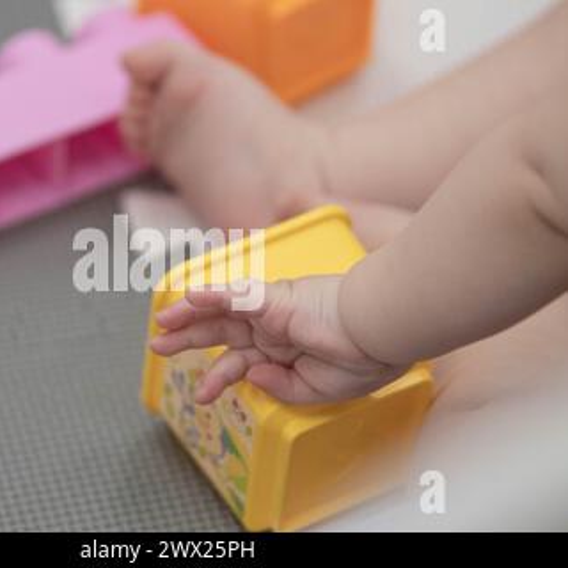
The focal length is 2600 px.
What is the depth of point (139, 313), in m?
0.808
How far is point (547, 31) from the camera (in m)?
0.775
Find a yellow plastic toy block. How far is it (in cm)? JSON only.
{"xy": [277, 433], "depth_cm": 71.5}
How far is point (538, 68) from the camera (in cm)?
77.0
